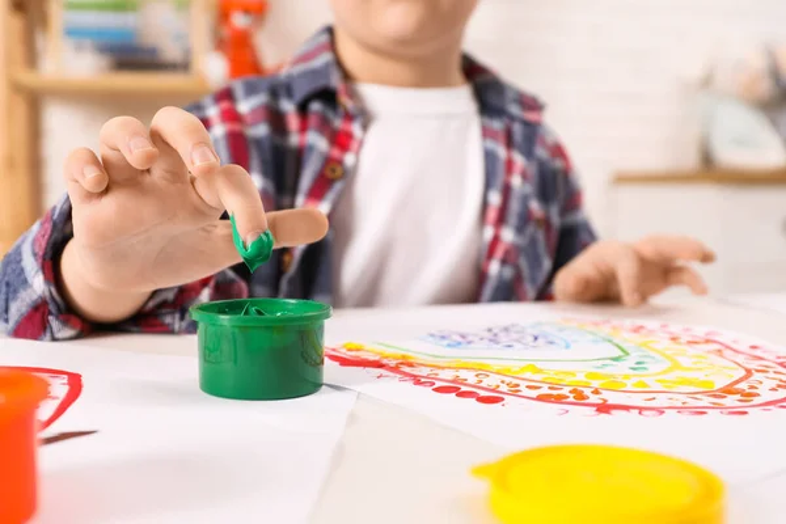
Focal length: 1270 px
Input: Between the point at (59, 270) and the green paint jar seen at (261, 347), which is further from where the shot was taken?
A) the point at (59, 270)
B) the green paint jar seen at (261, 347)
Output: A)
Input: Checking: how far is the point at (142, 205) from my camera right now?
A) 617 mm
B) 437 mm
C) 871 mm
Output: A)
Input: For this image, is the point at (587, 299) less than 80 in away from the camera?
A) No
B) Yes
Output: B)
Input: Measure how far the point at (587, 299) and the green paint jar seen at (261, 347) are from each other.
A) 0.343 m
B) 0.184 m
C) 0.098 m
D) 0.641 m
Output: A)
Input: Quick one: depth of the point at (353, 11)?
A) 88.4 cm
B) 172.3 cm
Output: A)
